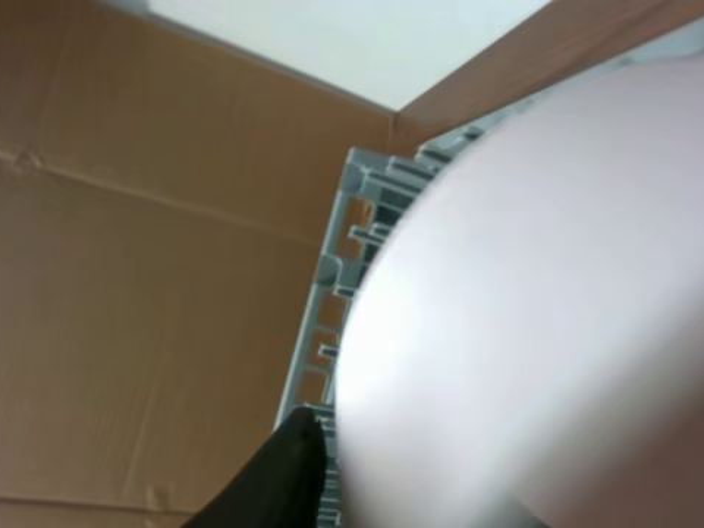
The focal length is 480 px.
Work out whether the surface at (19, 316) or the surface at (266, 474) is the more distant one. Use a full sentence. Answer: Looking at the surface at (19, 316) and the surface at (266, 474), the one further back is the surface at (19, 316).
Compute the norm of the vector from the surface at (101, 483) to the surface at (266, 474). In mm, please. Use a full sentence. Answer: Measured in 3D, the distance from the surface at (101, 483) to the surface at (266, 474) is 637 millimeters.
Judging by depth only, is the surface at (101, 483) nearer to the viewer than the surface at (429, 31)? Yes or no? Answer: no
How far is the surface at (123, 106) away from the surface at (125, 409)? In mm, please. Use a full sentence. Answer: The actual distance between the surface at (123, 106) and the surface at (125, 409) is close to 371 millimeters.
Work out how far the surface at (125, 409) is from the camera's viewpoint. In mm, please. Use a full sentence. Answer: The surface at (125, 409) appears at a camera distance of 590 millimeters.
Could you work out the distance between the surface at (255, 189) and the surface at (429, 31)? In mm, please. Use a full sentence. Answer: The direct distance between the surface at (255, 189) and the surface at (429, 31) works out to 293 millimeters.
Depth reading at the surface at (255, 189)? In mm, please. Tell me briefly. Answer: The depth of the surface at (255, 189) is 638 millimeters.
